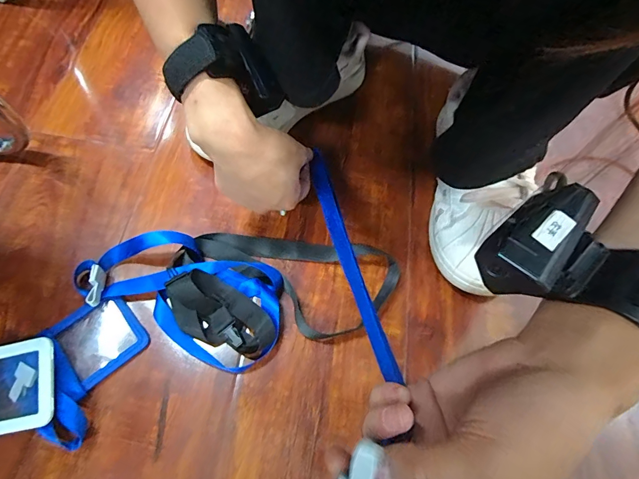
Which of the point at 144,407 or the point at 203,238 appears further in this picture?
the point at 203,238

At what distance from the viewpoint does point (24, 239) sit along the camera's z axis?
0.351 metres

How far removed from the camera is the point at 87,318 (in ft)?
1.061

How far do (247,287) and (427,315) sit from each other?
0.174 m

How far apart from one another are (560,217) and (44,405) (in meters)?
0.376

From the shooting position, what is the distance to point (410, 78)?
0.501 metres

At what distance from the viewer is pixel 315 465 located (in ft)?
0.991

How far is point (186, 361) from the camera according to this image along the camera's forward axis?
321 mm

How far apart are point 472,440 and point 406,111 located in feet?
1.321

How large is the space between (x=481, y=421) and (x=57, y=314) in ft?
1.179

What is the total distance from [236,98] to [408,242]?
0.230 metres

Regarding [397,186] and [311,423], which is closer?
[311,423]

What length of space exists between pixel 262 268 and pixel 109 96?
0.306 metres

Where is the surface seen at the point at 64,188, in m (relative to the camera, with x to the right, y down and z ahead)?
(-0.281, -0.057, 0.380)

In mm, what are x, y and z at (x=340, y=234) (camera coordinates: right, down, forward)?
(16, -4, 300)

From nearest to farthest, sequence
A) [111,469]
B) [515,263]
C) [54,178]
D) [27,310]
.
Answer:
[515,263] → [111,469] → [27,310] → [54,178]

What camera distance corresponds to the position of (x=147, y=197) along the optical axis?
0.386 metres

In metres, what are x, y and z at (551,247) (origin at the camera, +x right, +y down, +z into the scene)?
(0.114, 0.004, 0.198)

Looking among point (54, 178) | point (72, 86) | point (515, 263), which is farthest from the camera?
point (72, 86)

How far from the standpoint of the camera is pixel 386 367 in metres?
0.221

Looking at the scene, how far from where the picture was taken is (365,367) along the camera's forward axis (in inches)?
13.20

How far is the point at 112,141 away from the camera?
410 millimetres

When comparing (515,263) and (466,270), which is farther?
(466,270)
